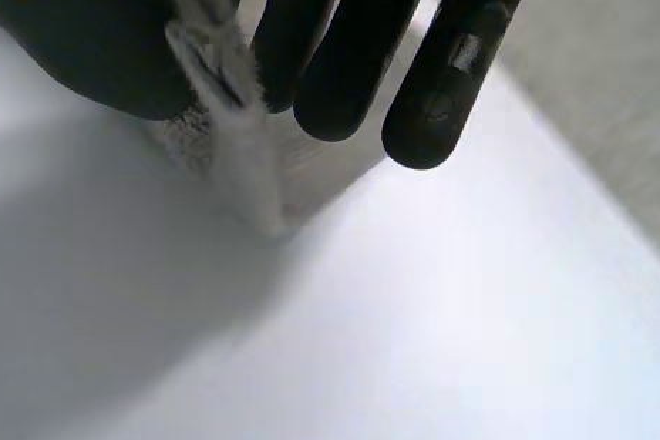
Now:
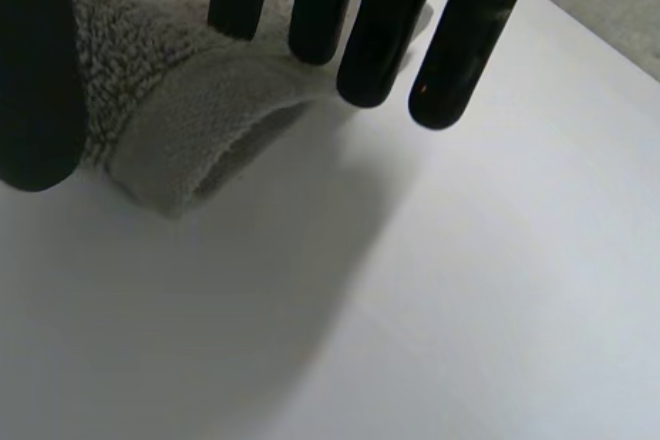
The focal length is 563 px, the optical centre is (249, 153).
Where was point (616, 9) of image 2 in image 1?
[625, 185]
